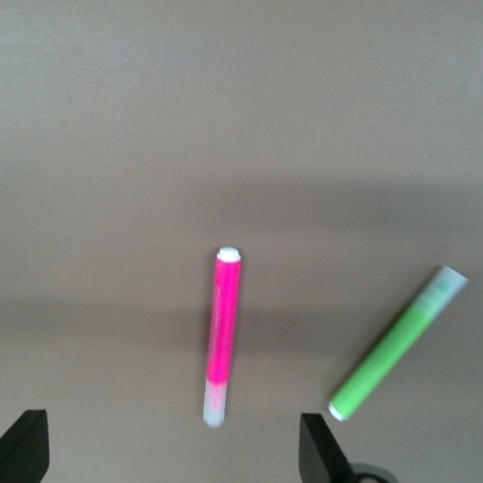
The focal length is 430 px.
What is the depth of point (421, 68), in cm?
24.4
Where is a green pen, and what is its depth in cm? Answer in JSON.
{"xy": [449, 281], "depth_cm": 27.7}
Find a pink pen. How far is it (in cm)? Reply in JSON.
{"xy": [227, 274], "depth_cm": 27.0}
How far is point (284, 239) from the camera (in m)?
0.277
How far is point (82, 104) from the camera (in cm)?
25.1
